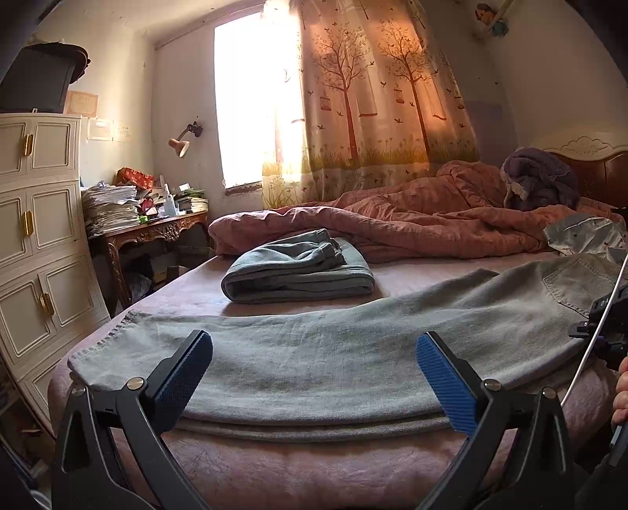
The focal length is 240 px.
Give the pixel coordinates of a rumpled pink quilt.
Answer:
[392, 219]

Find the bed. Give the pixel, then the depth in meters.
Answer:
(274, 466), 0.137 meters

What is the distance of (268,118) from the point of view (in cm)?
134.2

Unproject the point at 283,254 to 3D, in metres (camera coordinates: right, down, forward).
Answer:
(-0.064, -0.017, 0.534)

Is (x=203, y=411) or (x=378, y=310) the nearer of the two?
(x=203, y=411)

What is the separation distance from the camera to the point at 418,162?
131.1 cm

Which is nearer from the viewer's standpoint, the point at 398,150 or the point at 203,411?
the point at 203,411

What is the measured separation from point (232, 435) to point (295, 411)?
0.201 ft

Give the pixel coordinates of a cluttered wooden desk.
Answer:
(157, 232)

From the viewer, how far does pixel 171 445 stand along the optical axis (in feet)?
0.49

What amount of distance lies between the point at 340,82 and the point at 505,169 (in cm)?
120.9

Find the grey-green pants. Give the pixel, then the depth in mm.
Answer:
[334,353], 251 mm

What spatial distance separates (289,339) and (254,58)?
6.274 feet

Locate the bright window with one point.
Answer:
[251,94]

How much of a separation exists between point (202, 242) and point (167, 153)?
32.78 inches

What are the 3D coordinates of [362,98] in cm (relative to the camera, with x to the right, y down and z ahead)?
(31.6, -105.0, 126.5)

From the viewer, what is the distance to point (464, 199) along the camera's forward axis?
2.819ft

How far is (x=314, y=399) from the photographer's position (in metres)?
0.19

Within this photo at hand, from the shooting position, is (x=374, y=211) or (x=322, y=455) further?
(x=374, y=211)

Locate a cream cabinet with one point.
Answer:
(36, 242)

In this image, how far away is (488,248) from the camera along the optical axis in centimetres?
51.6

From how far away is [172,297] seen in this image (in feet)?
1.79

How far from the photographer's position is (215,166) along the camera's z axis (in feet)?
5.01
